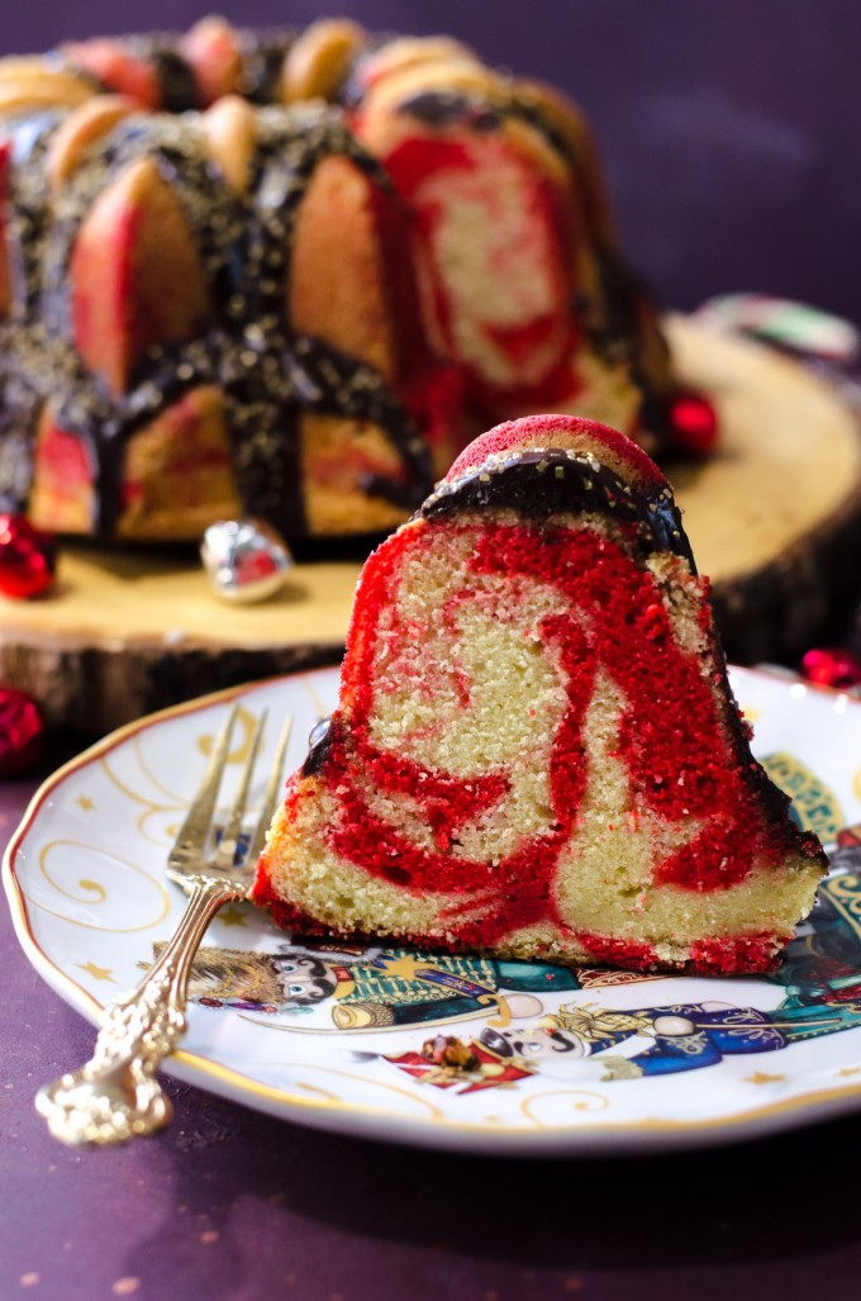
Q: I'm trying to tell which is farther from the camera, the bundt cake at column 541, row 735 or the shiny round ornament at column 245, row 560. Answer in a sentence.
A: Comparing the shiny round ornament at column 245, row 560 and the bundt cake at column 541, row 735, the more distant object is the shiny round ornament.
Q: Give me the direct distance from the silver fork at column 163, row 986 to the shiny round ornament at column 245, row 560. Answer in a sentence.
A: The Euclidean distance from the silver fork at column 163, row 986 to the shiny round ornament at column 245, row 560 measures 19.8 centimetres.
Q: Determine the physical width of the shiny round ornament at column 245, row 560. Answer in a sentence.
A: A gripper closing on the shiny round ornament at column 245, row 560 needs an opening of about 2.3 centimetres.
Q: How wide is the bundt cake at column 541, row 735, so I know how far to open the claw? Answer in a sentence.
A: To fit around the bundt cake at column 541, row 735, the fingers should spread 9.8 centimetres.
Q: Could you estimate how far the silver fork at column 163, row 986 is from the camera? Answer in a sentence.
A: The depth of the silver fork at column 163, row 986 is 40.0 centimetres.
